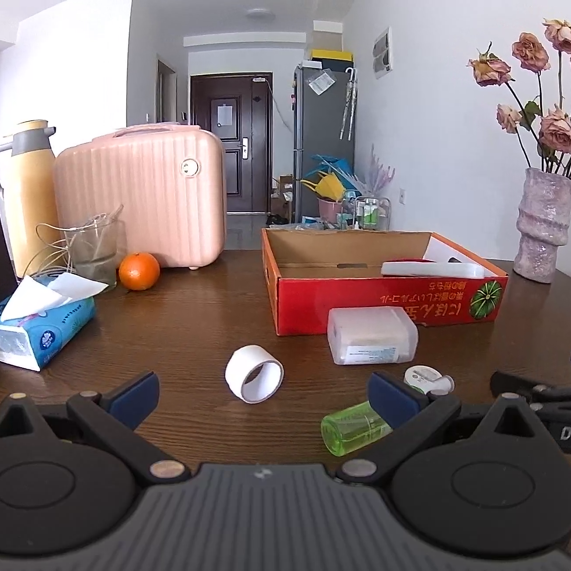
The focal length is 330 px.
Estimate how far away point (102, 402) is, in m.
0.10
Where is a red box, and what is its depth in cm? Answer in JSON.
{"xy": [316, 288], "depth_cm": 34.0}
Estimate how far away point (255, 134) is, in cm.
426.4
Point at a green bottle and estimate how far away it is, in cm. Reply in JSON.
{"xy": [350, 429], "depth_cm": 20.5}
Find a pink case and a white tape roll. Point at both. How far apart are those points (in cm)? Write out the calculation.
Pink case: at (142, 167), depth ≈ 46.2 cm
White tape roll: at (250, 357), depth ≈ 25.8 cm
Gap in the image plane ≈ 30.4 cm
Depth gap = 46.2 − 25.8 = 20.4 cm
Total distance = √(gap in the image plane² + depth gap²) = √(30.4² + 20.4²) = 36.6 cm
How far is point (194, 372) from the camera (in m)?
0.31
